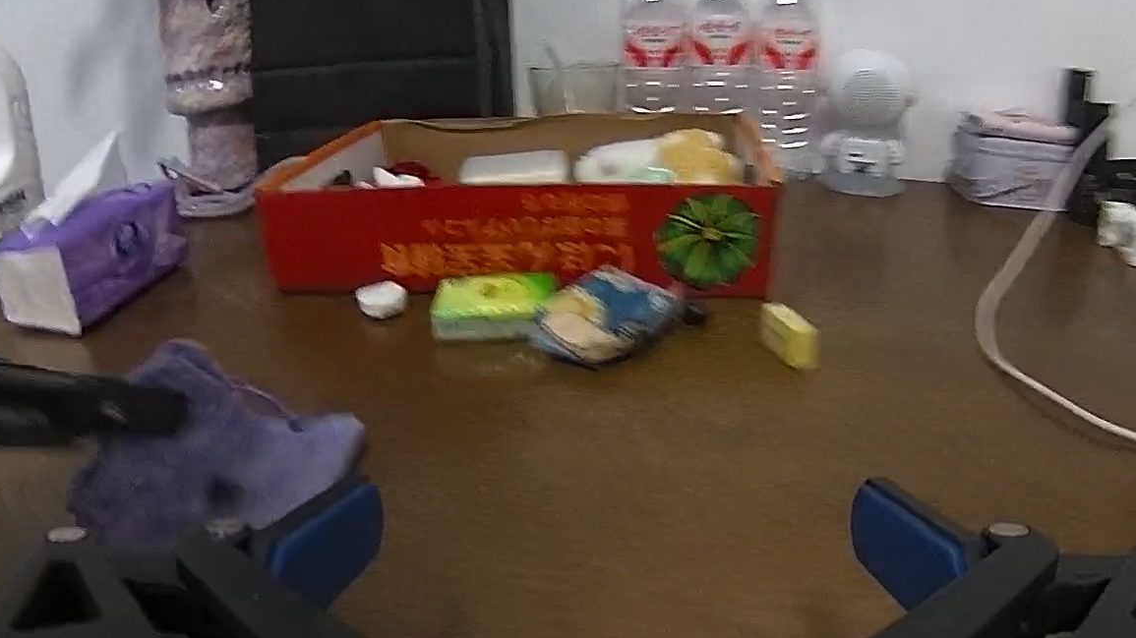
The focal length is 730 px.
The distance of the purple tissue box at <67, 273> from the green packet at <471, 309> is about twenty-eight centimetres.
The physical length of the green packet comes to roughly six centimetres.
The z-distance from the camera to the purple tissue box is thirty-seven centimetres.
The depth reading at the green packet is thirty-seven centimetres.
